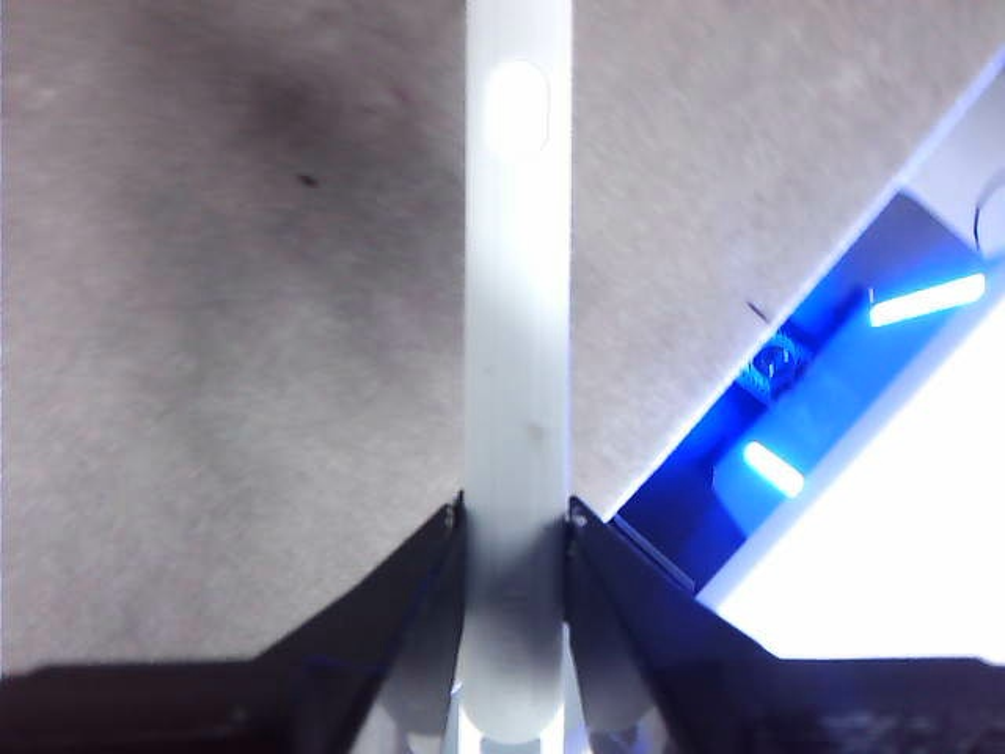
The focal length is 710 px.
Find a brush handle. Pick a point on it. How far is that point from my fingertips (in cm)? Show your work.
Where the fingertips would meet: at (514, 522), depth ≈ 13.3 cm
Brush handle: at (518, 314), depth ≈ 11.5 cm
Forward = object depth - fingertip depth = 11.5 - 13.3 = -1.8 cm
Right of the fingertips ≈ 0.1 cm
Down from the fingertips ≈ -3.7 cm
Total distance = sqrt(forward^2 + right^2 + down^2) = sqrt((-1.8)^2 + 0.1^2 + (-3.7)^2) = 4.1 cm
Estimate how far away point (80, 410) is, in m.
0.251
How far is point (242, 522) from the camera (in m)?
0.251
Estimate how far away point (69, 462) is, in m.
0.252
